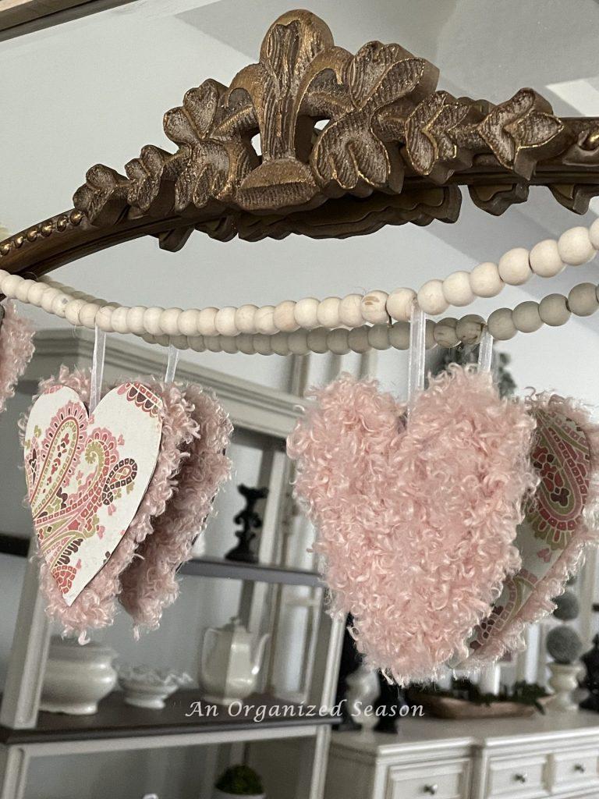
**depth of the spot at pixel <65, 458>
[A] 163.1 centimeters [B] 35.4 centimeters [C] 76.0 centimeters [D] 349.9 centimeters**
[C]

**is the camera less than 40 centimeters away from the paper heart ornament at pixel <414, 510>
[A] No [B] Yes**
[A]

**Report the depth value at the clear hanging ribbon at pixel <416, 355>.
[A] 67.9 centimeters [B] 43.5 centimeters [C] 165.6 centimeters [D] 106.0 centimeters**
[A]

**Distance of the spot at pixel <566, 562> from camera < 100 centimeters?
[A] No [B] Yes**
[B]

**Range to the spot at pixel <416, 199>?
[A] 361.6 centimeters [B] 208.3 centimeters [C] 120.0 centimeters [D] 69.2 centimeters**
[D]

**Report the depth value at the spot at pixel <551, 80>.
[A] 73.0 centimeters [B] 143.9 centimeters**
[A]

